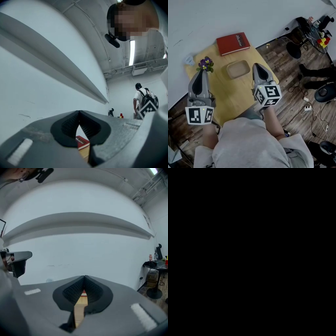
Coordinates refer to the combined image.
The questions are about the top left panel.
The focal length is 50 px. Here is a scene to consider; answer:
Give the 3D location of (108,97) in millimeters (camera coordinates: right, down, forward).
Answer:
(1297, 698, 2511)

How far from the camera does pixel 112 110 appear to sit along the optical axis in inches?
87.78

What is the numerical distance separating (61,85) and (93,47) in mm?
1873

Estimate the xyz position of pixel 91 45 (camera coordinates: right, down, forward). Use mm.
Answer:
(310, -1390, 1525)

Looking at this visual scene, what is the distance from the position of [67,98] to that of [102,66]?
239.5 cm

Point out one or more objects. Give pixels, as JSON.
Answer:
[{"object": "backpack", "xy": [145, 98]}, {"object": "red book", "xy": [82, 143]}]

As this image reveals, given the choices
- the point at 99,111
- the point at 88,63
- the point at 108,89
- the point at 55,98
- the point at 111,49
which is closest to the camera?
the point at 55,98

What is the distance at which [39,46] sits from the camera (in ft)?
0.763

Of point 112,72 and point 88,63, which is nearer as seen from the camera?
point 88,63

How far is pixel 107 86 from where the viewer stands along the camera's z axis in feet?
9.366

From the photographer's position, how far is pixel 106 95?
193.4 centimetres

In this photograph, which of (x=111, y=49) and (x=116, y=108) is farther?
(x=116, y=108)

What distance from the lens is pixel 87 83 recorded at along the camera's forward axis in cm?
74.7

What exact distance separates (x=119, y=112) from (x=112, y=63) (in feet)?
8.602

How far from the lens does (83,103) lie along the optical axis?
691mm

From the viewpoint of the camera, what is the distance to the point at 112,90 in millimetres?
2922

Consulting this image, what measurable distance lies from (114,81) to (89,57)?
110.27 inches

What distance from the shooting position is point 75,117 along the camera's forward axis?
87 mm
